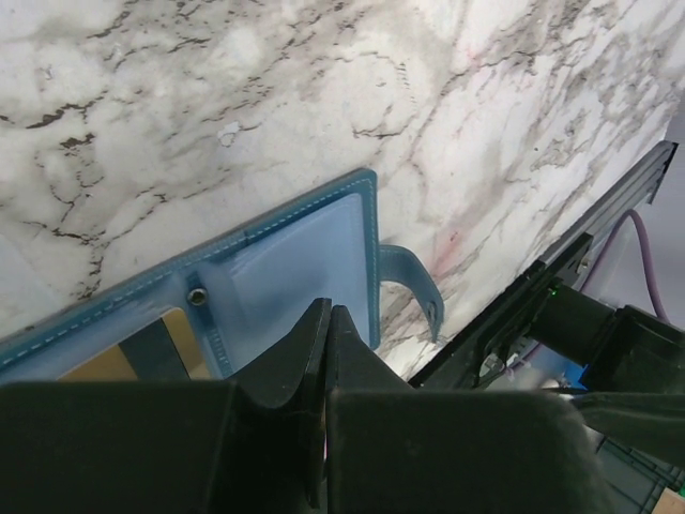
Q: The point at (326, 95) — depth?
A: 5.3 inches
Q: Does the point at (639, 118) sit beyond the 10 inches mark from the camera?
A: yes
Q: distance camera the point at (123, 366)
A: 4.5 inches
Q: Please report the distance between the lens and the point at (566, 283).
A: 17.9 inches
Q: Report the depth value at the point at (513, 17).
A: 7.2 inches
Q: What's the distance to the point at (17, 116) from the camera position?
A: 3.3 inches
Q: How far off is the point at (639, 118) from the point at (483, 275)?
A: 9.7 inches
